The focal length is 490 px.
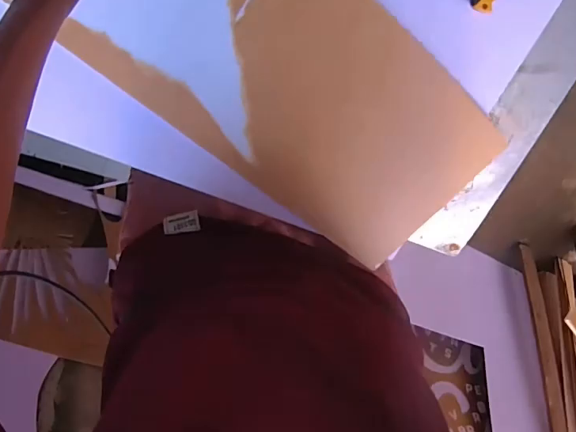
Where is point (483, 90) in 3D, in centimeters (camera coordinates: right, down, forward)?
(18.4, -12.6, 43.4)

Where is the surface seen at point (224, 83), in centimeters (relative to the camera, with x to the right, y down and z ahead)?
(-5.8, -11.7, 41.7)

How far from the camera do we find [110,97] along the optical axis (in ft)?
1.40

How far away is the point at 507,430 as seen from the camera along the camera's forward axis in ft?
3.62

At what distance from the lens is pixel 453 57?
41.7cm

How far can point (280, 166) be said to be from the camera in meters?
0.46

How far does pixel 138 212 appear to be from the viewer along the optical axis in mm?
563

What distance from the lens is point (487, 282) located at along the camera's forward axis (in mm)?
1415

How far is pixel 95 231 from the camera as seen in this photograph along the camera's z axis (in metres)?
1.21

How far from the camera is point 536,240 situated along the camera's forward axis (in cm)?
141.5

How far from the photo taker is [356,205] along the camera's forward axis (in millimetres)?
484

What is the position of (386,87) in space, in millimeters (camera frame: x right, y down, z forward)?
(88, -121, 435)
